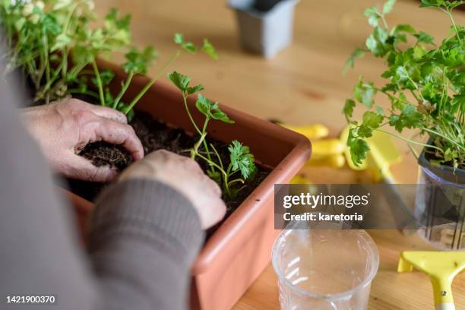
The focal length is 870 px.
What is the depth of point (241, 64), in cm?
129.9
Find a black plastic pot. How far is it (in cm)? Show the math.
Location: (441, 204)
Opposite edges: (424, 150), (447, 249)
Size in pixels = sqrt((447 - 424)**2 + (249 - 150)**2) = 102 px
True size ~ 11.0 cm
Depth = focal length * true size / size in pixels = 870 * 11.0 / 102 = 93.8 cm
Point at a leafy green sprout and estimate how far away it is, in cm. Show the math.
Location: (209, 150)
Opposite edges: (175, 71), (241, 188)
Size in pixels = sqrt((241 - 175)**2 + (188 - 71)**2) = 134 px
True size ~ 14.4 cm
Depth = focal length * true size / size in pixels = 870 * 14.4 / 134 = 93.5 cm
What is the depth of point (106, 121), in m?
0.957
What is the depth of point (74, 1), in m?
1.144
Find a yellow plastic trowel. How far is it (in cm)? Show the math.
Location: (376, 156)
Opposite edges: (343, 130), (394, 181)
Size in pixels = sqrt((394 - 343)**2 + (181 - 130)**2) = 72 px
True size ~ 9.0 cm
Depth = focal length * true size / size in pixels = 870 * 9.0 / 72 = 108.8 cm
